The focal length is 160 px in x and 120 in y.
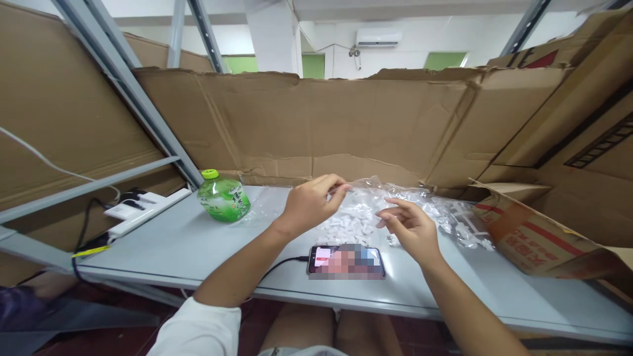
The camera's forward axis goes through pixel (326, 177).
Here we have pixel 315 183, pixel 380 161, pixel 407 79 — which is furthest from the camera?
pixel 380 161

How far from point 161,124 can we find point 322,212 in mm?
627

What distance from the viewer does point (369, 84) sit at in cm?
38.6

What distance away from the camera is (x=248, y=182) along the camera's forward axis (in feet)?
2.09

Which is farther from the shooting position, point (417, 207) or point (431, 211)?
point (431, 211)

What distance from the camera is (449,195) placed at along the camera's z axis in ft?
1.92

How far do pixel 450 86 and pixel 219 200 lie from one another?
665 millimetres

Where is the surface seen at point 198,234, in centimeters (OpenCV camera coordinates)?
(-35.9, 21.2, 43.8)

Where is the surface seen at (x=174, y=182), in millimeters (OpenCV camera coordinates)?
(-593, 27, 611)

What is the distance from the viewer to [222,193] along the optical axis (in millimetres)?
383

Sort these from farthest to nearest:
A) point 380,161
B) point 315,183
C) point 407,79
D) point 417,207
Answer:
point 380,161
point 407,79
point 417,207
point 315,183

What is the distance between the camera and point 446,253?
384mm

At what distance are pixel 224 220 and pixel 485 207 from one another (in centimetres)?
72.7

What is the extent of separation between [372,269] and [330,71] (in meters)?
3.77

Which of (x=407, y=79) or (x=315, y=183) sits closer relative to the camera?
(x=315, y=183)

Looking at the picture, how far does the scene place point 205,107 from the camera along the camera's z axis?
0.47 m

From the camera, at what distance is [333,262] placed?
1.031 ft

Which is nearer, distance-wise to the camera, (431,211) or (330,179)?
(330,179)

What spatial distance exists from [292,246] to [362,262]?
16.3 centimetres

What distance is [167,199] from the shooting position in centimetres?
51.1

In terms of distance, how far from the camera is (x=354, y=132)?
18.70 inches

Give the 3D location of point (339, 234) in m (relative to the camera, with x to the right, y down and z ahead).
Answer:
(0.033, 0.186, 0.384)

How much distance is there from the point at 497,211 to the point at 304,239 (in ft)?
1.65
